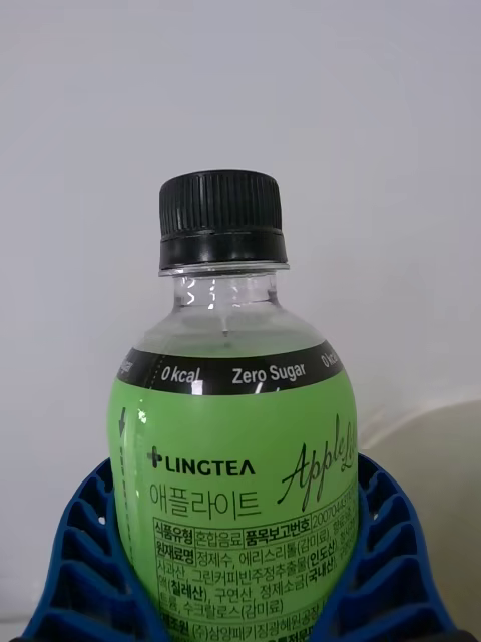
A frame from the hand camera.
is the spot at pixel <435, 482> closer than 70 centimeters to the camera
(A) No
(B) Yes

(B) Yes

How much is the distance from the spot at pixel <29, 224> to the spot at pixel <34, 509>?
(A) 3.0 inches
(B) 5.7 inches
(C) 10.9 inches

(C) 10.9 inches

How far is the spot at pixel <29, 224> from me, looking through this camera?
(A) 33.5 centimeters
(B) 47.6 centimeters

(A) 33.5 centimeters

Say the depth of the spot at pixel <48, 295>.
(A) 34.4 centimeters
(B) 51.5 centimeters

(A) 34.4 centimeters

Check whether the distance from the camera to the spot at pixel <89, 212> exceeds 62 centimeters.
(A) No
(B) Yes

(A) No

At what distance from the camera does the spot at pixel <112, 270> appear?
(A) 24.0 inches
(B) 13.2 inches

(B) 13.2 inches

